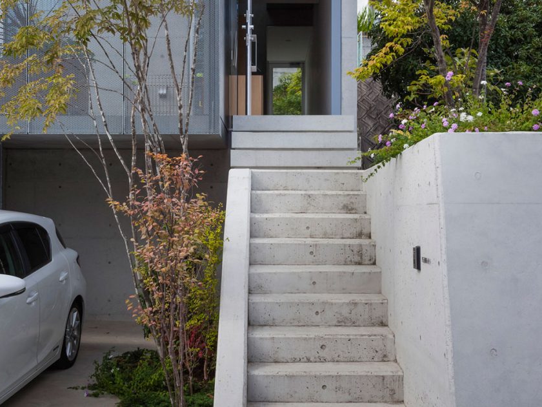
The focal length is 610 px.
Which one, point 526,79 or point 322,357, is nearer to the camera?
point 322,357

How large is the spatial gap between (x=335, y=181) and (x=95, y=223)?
3.74 metres

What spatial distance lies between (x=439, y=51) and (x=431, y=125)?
1.98 m

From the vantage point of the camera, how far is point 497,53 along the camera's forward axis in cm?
934

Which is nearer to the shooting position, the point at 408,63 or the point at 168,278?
the point at 168,278

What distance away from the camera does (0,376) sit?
11.9ft

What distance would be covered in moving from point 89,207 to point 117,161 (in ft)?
2.31

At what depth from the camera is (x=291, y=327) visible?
417 cm

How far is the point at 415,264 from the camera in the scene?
337 cm

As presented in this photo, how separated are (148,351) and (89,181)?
11.3 feet

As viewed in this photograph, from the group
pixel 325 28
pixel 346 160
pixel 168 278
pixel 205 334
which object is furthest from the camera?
pixel 325 28

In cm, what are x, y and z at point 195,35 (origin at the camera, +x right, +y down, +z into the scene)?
(-59, -130, 475)

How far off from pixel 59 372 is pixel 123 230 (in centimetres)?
302

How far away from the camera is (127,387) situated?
4.44 meters

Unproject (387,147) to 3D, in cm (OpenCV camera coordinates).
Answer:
(79, -38, 412)

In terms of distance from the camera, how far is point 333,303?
4.21 meters

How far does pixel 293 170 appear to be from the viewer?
565 cm

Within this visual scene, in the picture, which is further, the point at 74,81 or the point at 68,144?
the point at 68,144

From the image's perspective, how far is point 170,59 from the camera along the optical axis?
4655mm

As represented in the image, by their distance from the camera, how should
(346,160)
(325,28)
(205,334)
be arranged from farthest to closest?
(325,28), (346,160), (205,334)

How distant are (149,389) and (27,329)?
955 millimetres

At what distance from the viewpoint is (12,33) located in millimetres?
6147

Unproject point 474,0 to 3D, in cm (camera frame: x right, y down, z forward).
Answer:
(188, -187, 564)
